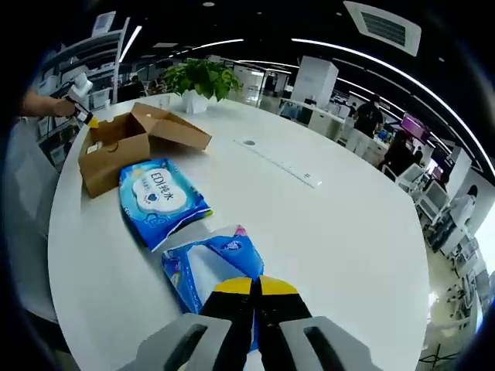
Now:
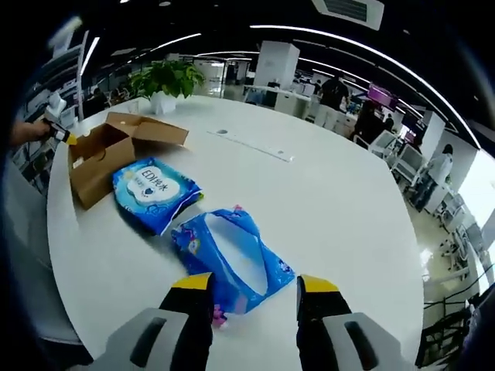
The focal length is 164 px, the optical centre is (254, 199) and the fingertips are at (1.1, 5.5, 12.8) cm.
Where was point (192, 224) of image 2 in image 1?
[177, 253]
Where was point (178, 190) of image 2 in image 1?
[183, 202]
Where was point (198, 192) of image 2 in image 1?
[204, 210]
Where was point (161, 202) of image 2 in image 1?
[162, 212]
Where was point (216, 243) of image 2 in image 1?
[196, 283]
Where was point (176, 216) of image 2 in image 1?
[174, 232]
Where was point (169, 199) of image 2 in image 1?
[172, 211]
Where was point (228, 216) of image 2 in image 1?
[218, 249]
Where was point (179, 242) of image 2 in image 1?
[165, 269]
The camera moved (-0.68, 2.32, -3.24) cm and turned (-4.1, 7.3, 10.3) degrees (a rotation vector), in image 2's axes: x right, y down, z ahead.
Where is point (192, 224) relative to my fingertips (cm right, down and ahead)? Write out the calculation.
In image 1: (177, 253)
Lens distortion: too large to triangulate
Estimated depth: about 16.7 cm
Right of the camera: about -6.7 cm
Down from the camera: about 2.7 cm
Offset = (right, down, depth) - fingertips = (-6.7, 2.7, 16.7) - (1.1, 5.5, 12.8) = (-7.8, -2.8, 3.9) cm
Would the fingertips close on that exact spot? no
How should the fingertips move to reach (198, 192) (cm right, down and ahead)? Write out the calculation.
In image 1: (204, 210)
Lens distortion: small
Without the rotation = (204, 210) rotated by (4.1, -7.3, -10.3) degrees = (182, 210)
Parallax in y = 210 - 192 = 18 px
Pixels from centre = 210 - 199 = 11 px
Depth = (focal length * move down - pixels from centre * move ahead) / parallax = (164 * 2.32 - 11 * (-3.24)) / 18 = (380.48 - (-35.64)) / 18 = 416.12 / 18 = 23.1 cm
Right of the camera: about -8.2 cm
Down from the camera: about -1.0 cm
Offset = (right, down, depth) - fingertips = (-8.2, -1.0, 23.1) - (1.1, 5.5, 12.8) = (-9.3, -6.5, 10.3) cm
Would the fingertips close on that exact spot? no
